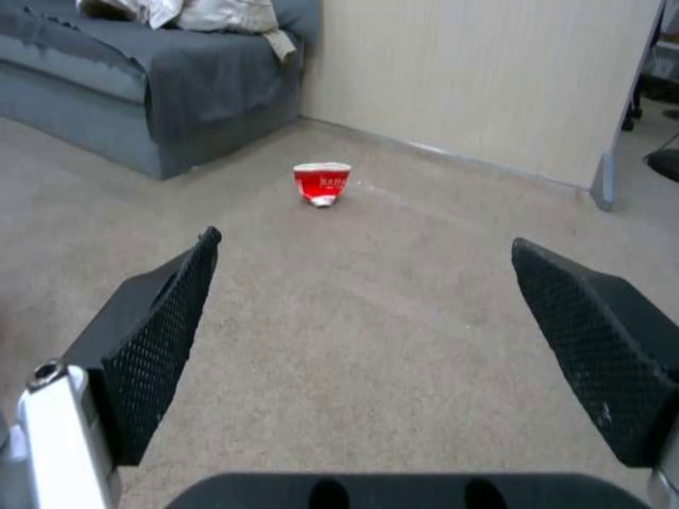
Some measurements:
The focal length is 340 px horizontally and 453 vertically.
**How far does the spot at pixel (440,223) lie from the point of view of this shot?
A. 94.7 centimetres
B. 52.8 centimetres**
A

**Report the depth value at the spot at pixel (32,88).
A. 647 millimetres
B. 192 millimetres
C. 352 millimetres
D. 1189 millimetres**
D

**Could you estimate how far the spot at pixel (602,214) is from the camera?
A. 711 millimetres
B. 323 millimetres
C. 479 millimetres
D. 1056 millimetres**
D

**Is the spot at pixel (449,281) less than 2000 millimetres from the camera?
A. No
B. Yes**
B

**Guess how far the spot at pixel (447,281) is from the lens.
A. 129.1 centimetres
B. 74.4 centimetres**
B

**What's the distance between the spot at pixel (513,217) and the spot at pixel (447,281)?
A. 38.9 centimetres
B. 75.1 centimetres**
A

